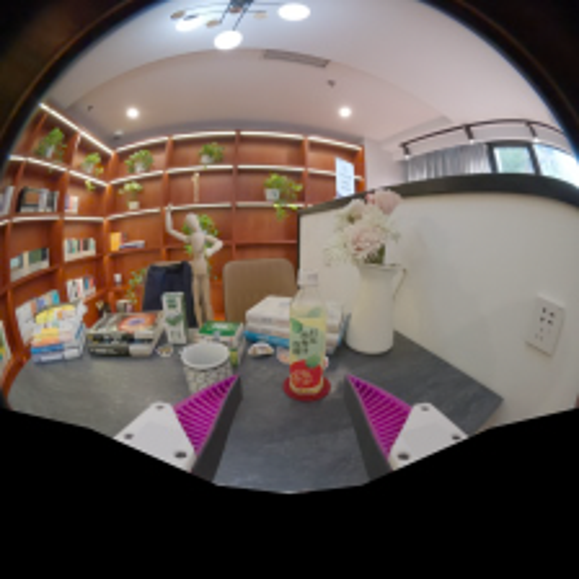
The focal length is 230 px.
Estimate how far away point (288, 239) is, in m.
2.592
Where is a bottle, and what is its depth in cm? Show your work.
Pixel: (306, 381)
Endpoints: (290, 334), (324, 334)
Apparent size = 324 − 290 = 34 px
Actual size ≈ 5.1 cm
Distance = focal length × actual size ÷ apparent size = 230 × 5.1 ÷ 34 = 34.5 cm
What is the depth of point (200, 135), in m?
1.927
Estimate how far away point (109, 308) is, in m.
2.230
